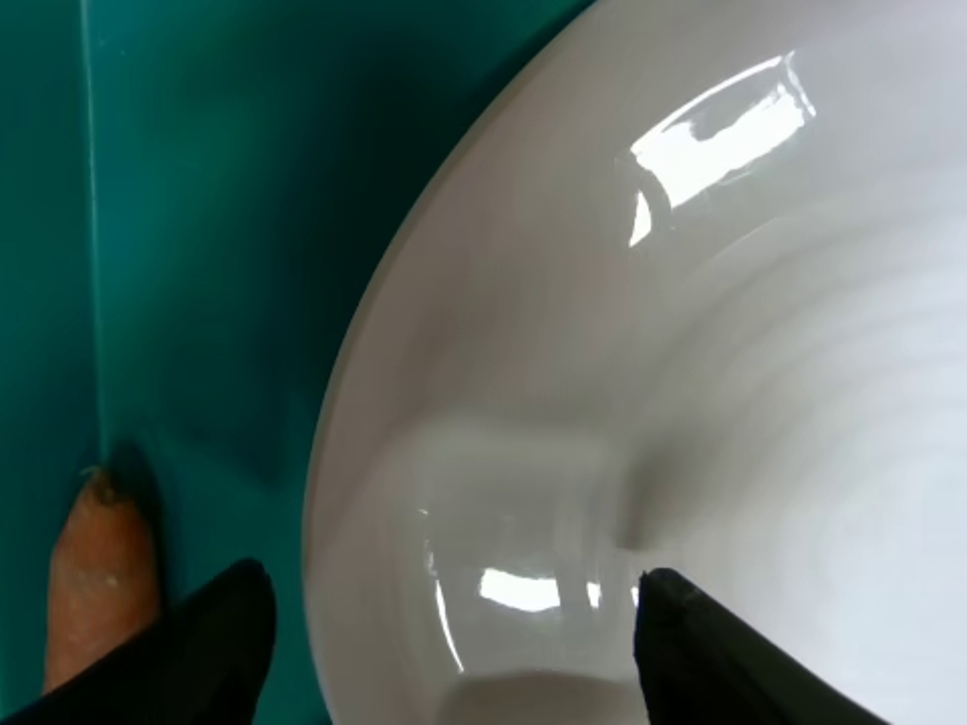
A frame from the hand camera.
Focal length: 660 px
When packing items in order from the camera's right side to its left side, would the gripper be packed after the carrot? no
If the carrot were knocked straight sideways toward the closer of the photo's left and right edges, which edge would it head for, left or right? left
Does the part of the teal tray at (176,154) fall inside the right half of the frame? no
